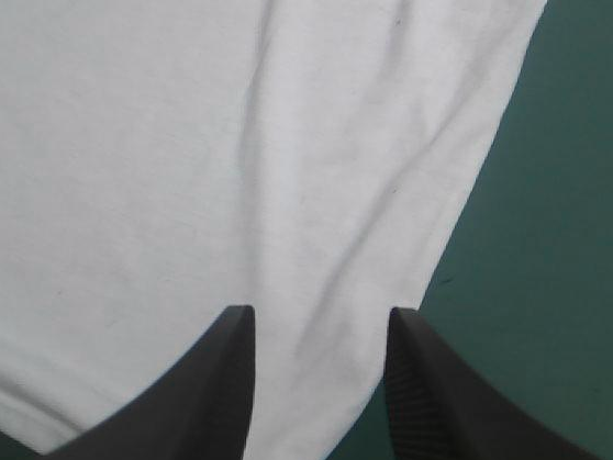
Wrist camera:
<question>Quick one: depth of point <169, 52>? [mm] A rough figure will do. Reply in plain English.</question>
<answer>Point <169, 52> is at a depth of 328 millimetres.</answer>
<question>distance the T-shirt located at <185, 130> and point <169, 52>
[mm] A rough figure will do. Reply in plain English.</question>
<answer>Point <169, 52> lies at a distance from the T-shirt located at <185, 130> of about 52 millimetres.</answer>
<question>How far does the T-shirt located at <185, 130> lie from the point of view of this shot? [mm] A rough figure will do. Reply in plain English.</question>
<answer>From where the picture was taken, the T-shirt located at <185, 130> is about 317 millimetres away.</answer>
